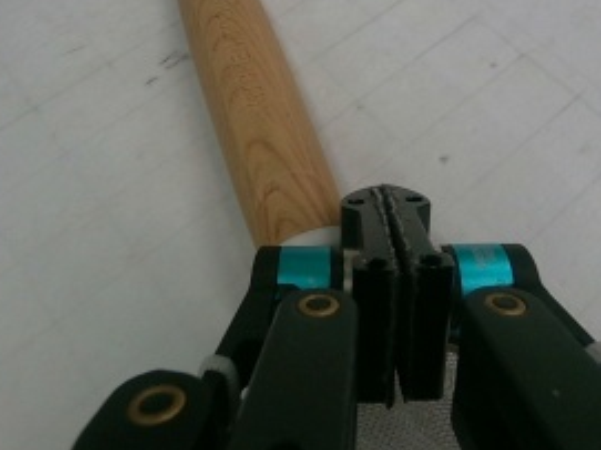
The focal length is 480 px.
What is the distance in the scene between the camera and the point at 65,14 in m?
0.153

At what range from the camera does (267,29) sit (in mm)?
131

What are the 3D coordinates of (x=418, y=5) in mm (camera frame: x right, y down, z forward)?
(36, -68, 144)

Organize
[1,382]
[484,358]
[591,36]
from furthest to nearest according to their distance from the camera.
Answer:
1. [591,36]
2. [1,382]
3. [484,358]

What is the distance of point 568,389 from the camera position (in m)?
0.053

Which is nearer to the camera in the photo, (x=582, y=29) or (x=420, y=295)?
(x=420, y=295)

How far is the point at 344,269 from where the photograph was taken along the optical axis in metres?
0.081

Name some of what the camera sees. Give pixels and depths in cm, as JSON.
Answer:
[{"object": "wooden handle", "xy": [253, 89], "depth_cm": 12.0}]

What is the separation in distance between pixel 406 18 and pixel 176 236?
0.093m

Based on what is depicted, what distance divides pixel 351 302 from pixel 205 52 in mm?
89

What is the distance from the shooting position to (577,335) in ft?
0.211

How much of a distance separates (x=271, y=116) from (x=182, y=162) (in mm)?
30

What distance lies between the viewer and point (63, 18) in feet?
0.502

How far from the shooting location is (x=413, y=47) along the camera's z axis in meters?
0.139

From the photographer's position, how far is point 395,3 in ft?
0.476

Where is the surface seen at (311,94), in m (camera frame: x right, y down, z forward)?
(0.003, -0.037, 0.135)

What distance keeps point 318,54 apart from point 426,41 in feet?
0.107

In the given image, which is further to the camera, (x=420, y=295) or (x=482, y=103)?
(x=482, y=103)
